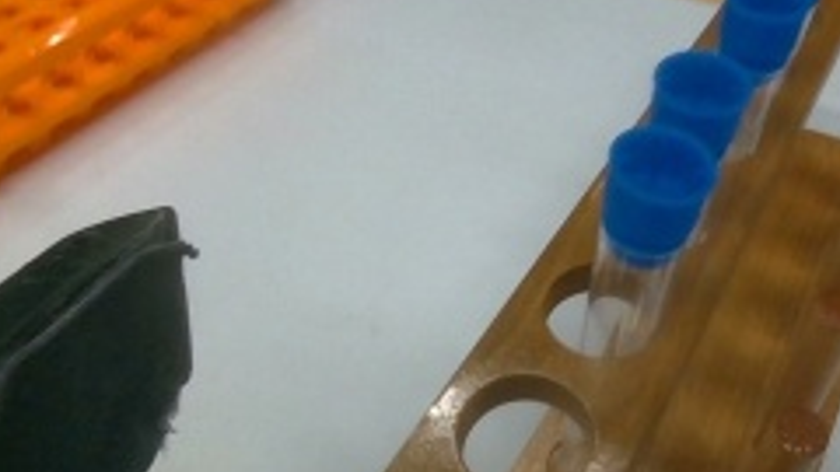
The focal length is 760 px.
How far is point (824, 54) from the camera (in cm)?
19.9
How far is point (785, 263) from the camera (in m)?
0.238
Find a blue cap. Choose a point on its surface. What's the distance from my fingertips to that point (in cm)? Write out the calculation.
Where the fingertips would meet: pixel (527, 242), depth ≈ 11.2 cm
Blue cap: pixel (663, 169), depth ≈ 11.9 cm
Ahead = object depth - fingertip depth = 11.9 - 11.2 = 0.7 cm
Right of the fingertips ≈ 2.2 cm
Down from the fingertips ≈ -1.1 cm
Distance = √(ahead² + right² + down²) = √(0.7² + 2.2² + (-1.1)²) = 2.6 cm
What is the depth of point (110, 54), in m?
0.343
